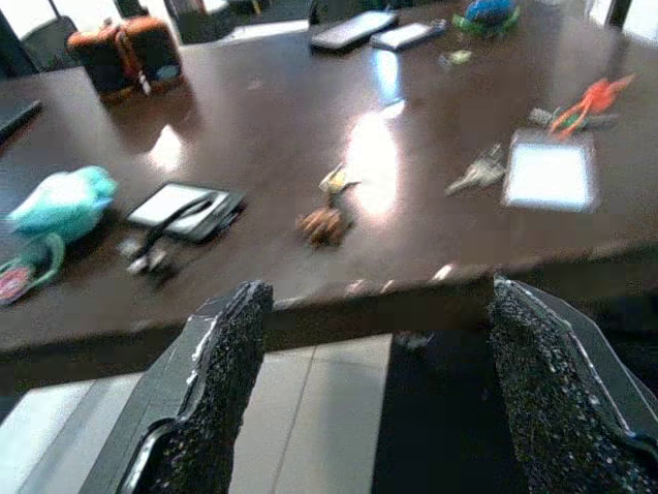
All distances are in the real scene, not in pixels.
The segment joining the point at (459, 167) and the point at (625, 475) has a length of 306 millimetres.
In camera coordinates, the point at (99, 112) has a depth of 619 millimetres.
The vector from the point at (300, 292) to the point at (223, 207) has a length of 117 millimetres.
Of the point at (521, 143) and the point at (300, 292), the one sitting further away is the point at (521, 143).
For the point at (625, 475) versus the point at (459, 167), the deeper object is the point at (459, 167).
